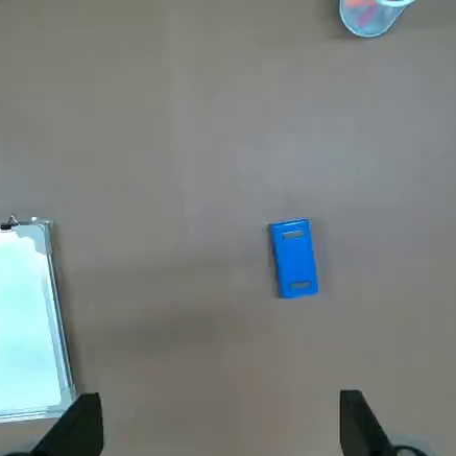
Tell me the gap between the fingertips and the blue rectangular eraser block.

422 millimetres.

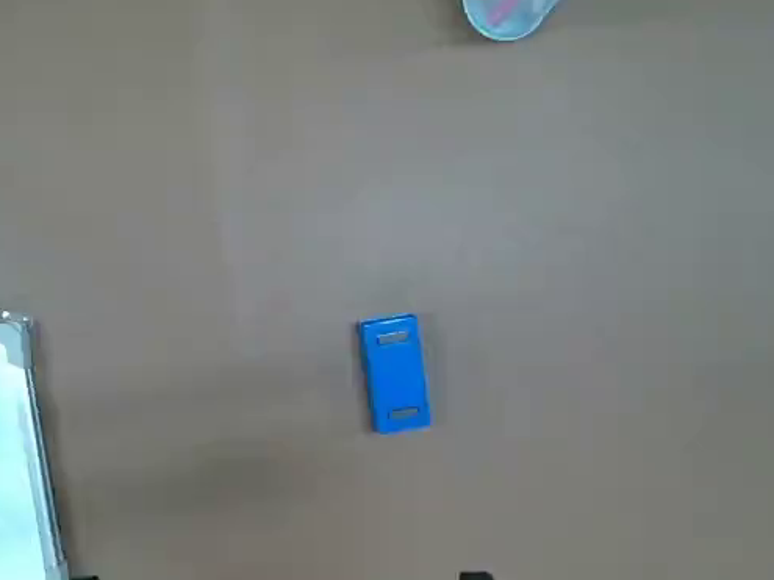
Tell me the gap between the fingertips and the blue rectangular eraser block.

422 millimetres.

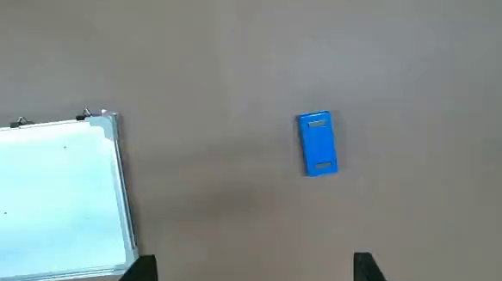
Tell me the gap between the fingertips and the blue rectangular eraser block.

422 millimetres.

